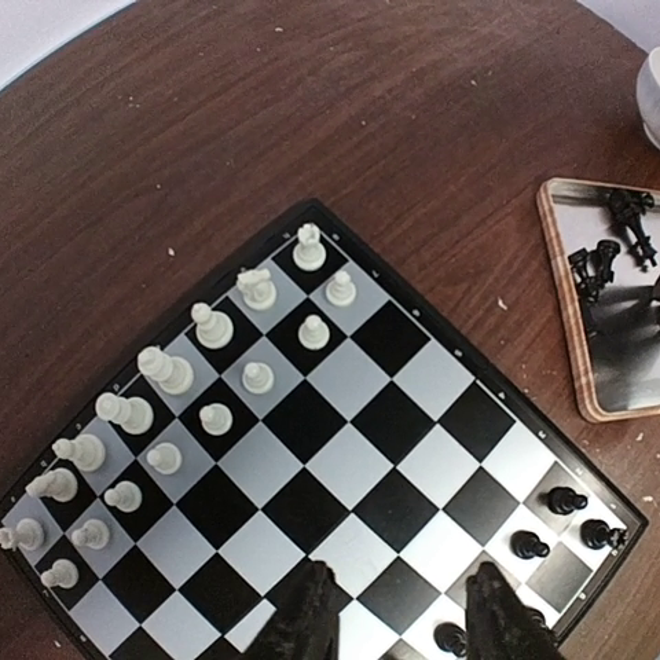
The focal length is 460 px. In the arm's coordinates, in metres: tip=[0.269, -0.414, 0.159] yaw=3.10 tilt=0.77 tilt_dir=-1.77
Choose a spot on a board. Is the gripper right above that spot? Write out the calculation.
Board: pixel (392, 461)
Going straight down, the gripper lands at: (360, 535)
Gap right in the image: about 0.015 m
Gap up in the image: about 0.038 m
Image right, in the arm's axes = (cos(yaw), sin(yaw)) = (cos(3.10), sin(3.10)) = (-0.999, 0.042)
Image up, in the arm's axes = (-sin(yaw), cos(yaw)) = (-0.042, -0.999)
Move = gap right * image right + gap up * image up = 0.015 * (-0.999, 0.042) + 0.038 * (-0.042, -0.999) = (-0.017, -0.037) m
New position = tip + move = (0.269, -0.414) + (-0.017, -0.037) = (0.252, -0.451) m
Distance to move = sqrt((-0.017)^2 + (-0.037)^2) = 0.041 m
Lined up (within 0.02 m)? 0.041 >= 0.02, so no
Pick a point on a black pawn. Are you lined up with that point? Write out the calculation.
Black pawn: pixel (527, 543)
Going straight down, the gripper lands at: (360, 535)
Gap right in the image: about 0.085 m
Gap up in the image: about -0.006 m
Image right, in the arm's axes = (cos(yaw), sin(yaw)) = (cos(3.10), sin(3.10)) = (-0.999, 0.042)
Image up, in the arm's axes = (-sin(yaw), cos(yaw)) = (-0.042, -0.999)
Move = gap right * image right + gap up * image up = 0.085 * (-0.999, 0.042) + (-0.006) * (-0.042, -0.999) = (-0.085, 0.010) m
New position = tip + move = (0.269, -0.414) + (-0.085, 0.010) = (0.184, -0.404) m
Distance to move = sqrt((-0.085)^2 + 0.010^2) = 0.086 m
Lined up (within 0.02 m)? 0.086 >= 0.02, so no
